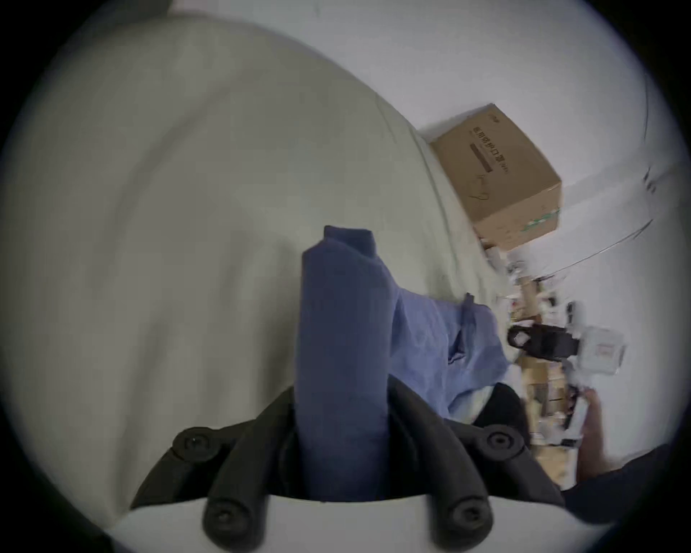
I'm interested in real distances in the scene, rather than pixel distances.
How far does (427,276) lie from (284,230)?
0.22 meters

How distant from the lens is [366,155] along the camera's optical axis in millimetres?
302

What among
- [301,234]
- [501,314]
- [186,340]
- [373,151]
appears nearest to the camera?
[186,340]

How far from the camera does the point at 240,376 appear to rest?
10.3cm

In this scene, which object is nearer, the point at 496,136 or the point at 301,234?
the point at 301,234

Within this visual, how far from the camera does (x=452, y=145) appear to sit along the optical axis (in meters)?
0.86

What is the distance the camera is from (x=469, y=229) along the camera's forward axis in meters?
0.68

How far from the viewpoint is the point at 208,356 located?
9.5 centimetres

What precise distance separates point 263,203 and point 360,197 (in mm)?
131

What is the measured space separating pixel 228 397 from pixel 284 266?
9.7cm

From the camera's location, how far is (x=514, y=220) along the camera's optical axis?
2.348ft

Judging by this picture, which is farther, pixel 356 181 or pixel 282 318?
pixel 356 181

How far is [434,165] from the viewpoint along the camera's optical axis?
0.72 meters

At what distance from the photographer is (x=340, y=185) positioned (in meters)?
0.22

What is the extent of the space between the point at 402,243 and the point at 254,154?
207mm

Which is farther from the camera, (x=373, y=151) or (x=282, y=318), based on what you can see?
(x=373, y=151)

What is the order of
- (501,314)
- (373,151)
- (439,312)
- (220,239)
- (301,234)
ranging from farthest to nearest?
1. (501,314)
2. (373,151)
3. (439,312)
4. (301,234)
5. (220,239)

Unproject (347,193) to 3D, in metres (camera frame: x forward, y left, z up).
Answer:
(0.226, -0.001, 0.098)

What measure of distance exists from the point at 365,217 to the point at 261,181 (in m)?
0.12

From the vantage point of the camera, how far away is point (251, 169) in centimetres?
14.9

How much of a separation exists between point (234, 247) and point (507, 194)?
3.209ft

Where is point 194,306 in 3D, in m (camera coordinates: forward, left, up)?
(0.097, 0.088, -0.017)

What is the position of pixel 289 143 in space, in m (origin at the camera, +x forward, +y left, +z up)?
(0.190, 0.063, 0.149)
